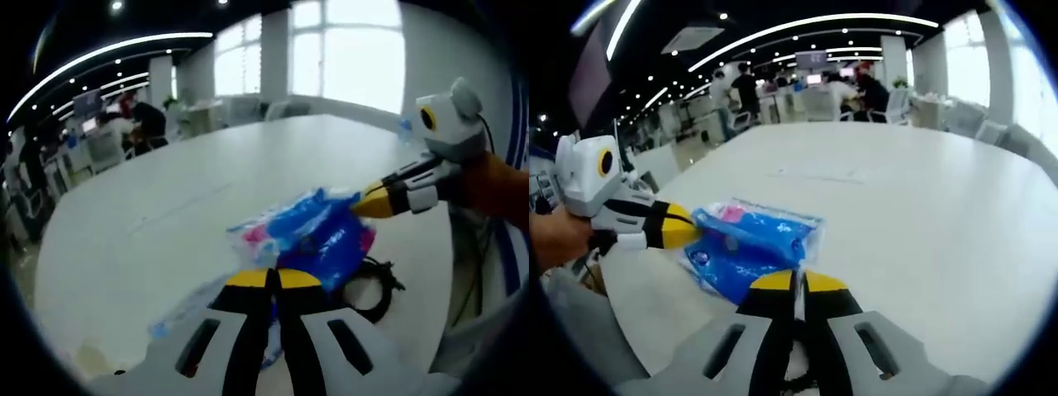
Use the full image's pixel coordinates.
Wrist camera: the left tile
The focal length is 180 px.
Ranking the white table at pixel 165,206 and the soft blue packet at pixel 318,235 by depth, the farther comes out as the white table.
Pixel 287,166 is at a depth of 54.7 cm.
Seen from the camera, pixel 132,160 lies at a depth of 66.4 cm.
